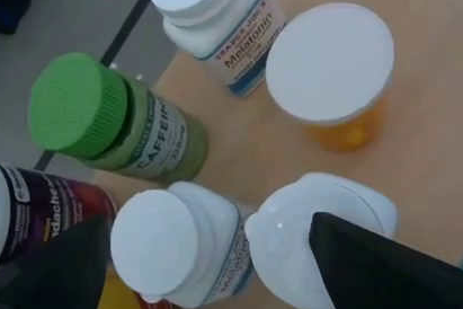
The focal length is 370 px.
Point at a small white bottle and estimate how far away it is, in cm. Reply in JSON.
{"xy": [179, 244], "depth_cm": 12.6}
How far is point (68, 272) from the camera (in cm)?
7.7
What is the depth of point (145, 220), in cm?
13.3
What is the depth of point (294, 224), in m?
0.12
